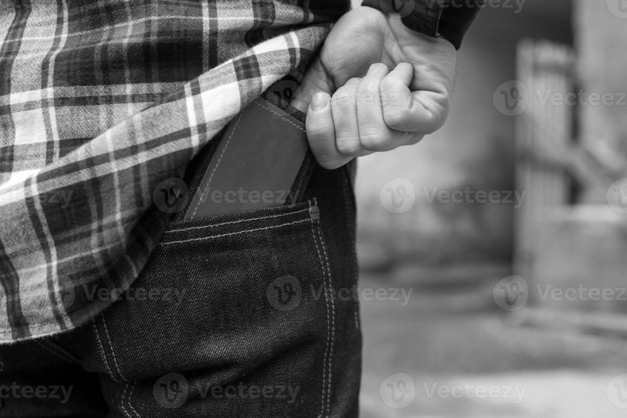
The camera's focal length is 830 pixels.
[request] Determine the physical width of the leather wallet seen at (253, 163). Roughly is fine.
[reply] 8 centimeters
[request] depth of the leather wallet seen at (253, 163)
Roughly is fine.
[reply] 70 centimeters
